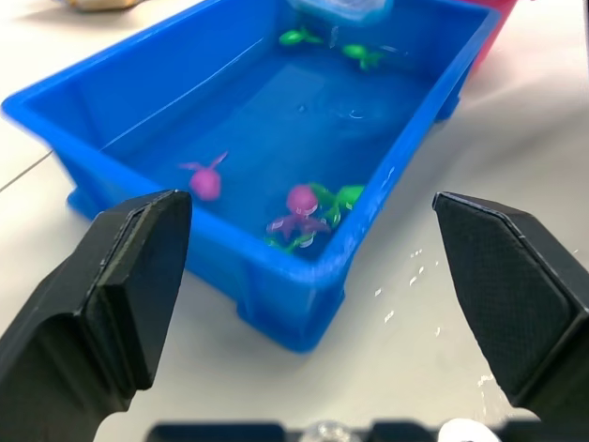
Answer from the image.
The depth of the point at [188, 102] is 0.266 m.
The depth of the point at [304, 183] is 0.247 m.
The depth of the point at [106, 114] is 0.219 m.
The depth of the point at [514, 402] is 0.067 m.
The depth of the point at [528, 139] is 0.317 m.
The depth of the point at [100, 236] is 0.065 m.
